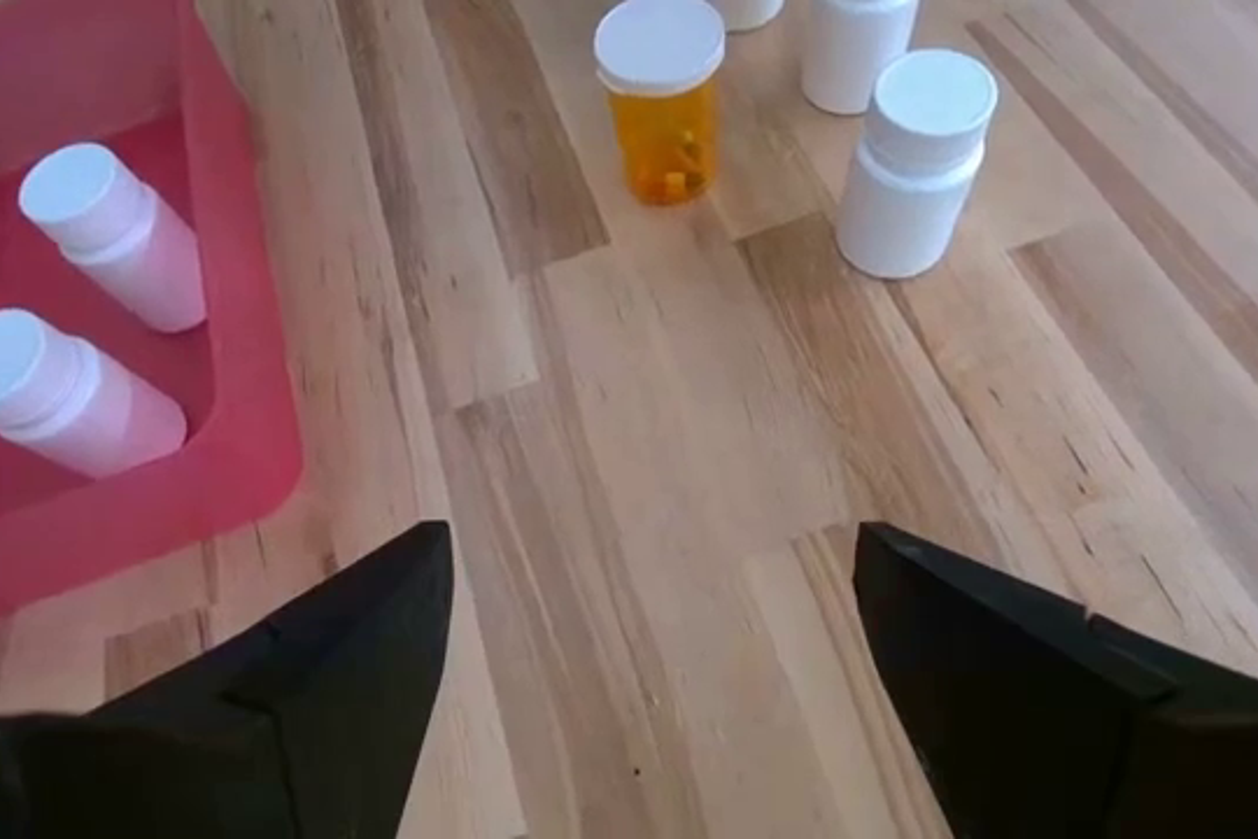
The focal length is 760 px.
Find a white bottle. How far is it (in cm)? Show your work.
Location: (919, 154)
Opposite edges: (881, 276), (951, 51)
Apparent size = sqrt((951 - 881)^2 + (276 - 51)^2) = 236 px
True size ≈ 7.5 cm
Depth = focal length * true size / apparent size = 760 * 7.5 / 236 = 24.2 cm
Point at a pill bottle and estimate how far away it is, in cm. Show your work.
Location: (660, 36)
Opposite edges: (611, 102), (714, 102)
Apparent size = 714 - 611 = 103 px
True size ≈ 3.6 cm
Depth = focal length * true size / apparent size = 760 * 3.6 / 103 = 26.6 cm
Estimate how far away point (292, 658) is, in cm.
6.6
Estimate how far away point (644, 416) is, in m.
0.271
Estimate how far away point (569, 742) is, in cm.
22.8
